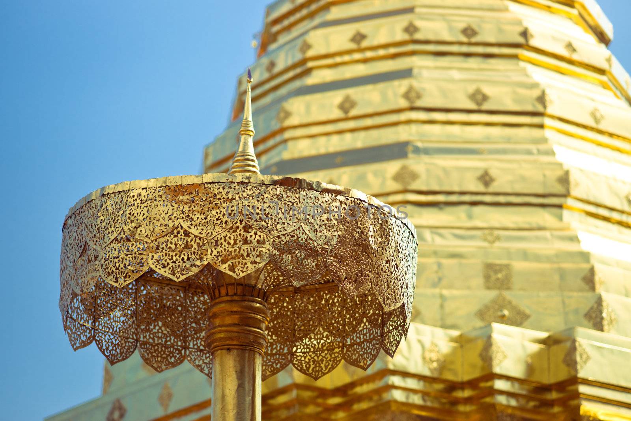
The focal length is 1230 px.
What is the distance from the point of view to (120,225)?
22.0 ft

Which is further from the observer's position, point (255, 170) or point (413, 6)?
point (413, 6)

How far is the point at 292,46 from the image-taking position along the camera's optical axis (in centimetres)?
1521

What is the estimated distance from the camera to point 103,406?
39.2 feet

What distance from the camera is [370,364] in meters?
7.97

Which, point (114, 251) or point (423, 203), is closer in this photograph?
point (114, 251)

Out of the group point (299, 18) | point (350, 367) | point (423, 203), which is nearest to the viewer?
point (350, 367)

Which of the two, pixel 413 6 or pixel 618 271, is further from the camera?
pixel 413 6

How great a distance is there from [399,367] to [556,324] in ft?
6.34

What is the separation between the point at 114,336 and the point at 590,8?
10.1 meters

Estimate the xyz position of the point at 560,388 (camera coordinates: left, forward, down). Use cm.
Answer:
(-213, 1069, 154)

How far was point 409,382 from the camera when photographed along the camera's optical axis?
10695mm

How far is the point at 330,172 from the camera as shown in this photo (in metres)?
13.4

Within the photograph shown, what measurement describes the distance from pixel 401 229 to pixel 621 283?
18.3 feet

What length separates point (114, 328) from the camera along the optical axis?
7766 millimetres

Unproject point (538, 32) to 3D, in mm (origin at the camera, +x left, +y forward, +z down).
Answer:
(-2682, 14797, -2130)

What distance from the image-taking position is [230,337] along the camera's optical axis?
6871 millimetres

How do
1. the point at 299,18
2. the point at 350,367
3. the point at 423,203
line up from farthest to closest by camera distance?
the point at 299,18, the point at 423,203, the point at 350,367

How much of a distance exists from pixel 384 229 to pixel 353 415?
4.16m

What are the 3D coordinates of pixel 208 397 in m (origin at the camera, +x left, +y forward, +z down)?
(0.95, 10.95, 1.66)

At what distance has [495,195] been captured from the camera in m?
13.0

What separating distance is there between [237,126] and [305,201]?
336 inches

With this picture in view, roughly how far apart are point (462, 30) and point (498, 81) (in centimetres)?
93
